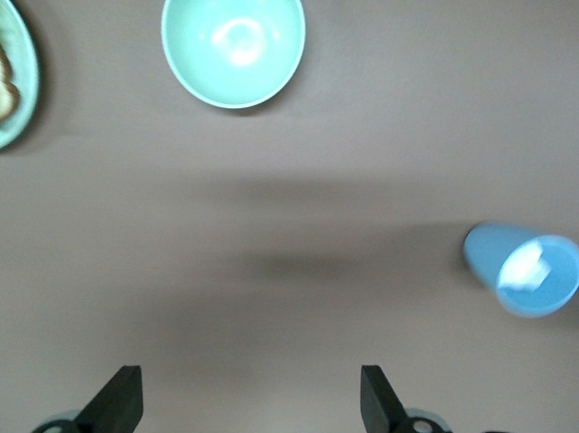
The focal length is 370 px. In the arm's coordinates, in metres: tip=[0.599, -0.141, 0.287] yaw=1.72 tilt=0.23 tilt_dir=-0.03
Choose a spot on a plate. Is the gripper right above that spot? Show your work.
Plate: at (233, 52)
Spot straight below the gripper: (276, 209)
Offset right in the picture ≈ -0.043 m
Offset up in the picture ≈ 0.172 m
Picture right, in the arm's axes = (cos(yaw), sin(yaw)) = (cos(1.72), sin(1.72)) = (-0.149, 0.989)
Picture up, in the arm's axes = (-sin(yaw), cos(yaw)) = (-0.989, -0.149)
Move = offset right × picture right + offset up × picture up = -0.043 × (-0.149, 0.989) + 0.172 × (-0.989, -0.149) = (-0.164, -0.068) m
Goal = tip + move = (0.599, -0.141) + (-0.164, -0.068) = (0.435, -0.209) m
Length of the move = √((-0.164)² + (-0.068)²) = 0.178 m
Lined up (within 0.02 m)? 0.178 ≥ 0.02, so no
